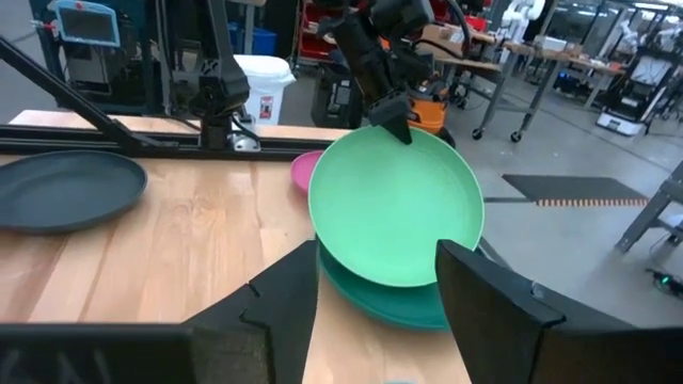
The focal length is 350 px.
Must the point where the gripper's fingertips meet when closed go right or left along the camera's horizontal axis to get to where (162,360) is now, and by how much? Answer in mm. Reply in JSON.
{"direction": "left", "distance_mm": 29}

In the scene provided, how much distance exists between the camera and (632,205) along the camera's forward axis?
296.7 cm

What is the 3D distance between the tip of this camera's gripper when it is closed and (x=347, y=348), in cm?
30.3

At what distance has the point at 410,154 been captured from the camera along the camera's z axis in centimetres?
54.4

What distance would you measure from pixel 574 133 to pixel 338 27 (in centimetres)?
504.4

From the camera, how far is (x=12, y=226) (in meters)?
0.400

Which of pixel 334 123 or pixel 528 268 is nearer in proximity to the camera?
pixel 528 268

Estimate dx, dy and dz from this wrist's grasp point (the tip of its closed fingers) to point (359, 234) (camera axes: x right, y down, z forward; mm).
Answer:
(11, 36, 361)

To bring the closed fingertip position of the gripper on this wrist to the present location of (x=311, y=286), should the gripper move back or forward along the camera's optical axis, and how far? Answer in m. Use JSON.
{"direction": "back", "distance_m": 0.019}

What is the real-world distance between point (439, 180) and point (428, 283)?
0.569ft

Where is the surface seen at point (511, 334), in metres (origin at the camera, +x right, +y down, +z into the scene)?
(0.033, 0.027, 0.066)

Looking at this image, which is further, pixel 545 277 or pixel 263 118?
pixel 263 118

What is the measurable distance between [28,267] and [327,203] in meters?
0.348

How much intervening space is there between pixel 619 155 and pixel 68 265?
5.125 meters

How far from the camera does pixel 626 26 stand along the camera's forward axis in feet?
14.444

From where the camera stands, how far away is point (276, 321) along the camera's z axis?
0.063 metres

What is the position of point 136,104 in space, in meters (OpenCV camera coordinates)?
(-1.519, -0.661, 2.517)

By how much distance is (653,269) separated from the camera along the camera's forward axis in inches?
86.64

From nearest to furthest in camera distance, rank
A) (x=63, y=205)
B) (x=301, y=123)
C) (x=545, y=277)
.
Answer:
(x=63, y=205) < (x=545, y=277) < (x=301, y=123)

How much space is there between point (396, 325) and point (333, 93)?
8.678 ft

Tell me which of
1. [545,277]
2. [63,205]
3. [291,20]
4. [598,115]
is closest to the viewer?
[63,205]

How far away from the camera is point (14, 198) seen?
1.496ft

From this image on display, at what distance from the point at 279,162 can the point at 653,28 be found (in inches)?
222.69

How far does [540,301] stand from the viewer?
2.58 inches

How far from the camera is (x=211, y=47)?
56.4 centimetres

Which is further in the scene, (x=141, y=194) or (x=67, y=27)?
(x=67, y=27)

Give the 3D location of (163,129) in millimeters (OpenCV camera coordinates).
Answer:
(-359, -129, 689)
